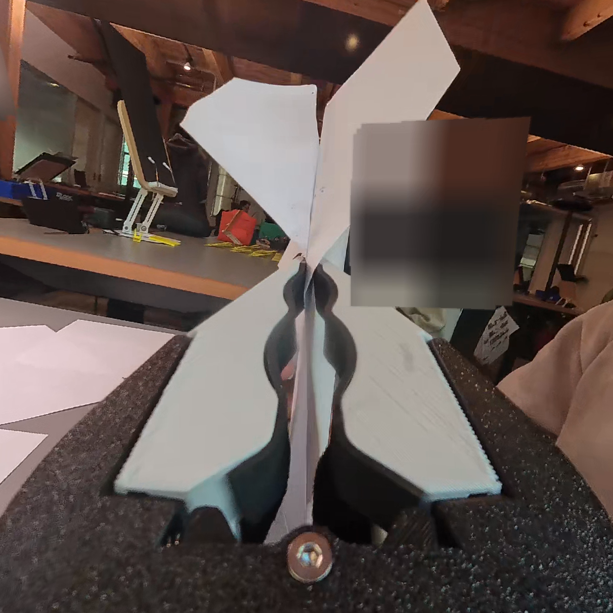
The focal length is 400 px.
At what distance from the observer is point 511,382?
0.415 m

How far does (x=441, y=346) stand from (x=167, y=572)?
70 mm

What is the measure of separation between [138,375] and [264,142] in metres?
0.102

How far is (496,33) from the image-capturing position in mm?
3695

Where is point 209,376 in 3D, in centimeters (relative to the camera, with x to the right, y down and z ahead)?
(-2.1, 1.5, 8.6)

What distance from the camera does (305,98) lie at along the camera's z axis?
0.529 ft

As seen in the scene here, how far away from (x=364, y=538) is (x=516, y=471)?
14.9 centimetres

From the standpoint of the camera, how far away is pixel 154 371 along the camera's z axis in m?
0.088

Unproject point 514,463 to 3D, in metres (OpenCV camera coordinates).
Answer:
(0.036, 0.027, 0.068)

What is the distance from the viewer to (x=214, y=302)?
0.793m

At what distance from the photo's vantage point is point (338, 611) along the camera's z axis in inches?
1.87

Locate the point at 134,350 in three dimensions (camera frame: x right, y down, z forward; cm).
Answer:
(-27.0, 6.8, 63.7)

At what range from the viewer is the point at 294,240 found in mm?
142

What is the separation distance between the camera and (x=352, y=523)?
178mm

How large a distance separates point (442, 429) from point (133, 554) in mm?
54

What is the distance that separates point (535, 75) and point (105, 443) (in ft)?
16.387

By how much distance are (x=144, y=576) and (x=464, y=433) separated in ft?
0.181

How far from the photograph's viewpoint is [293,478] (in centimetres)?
14.2
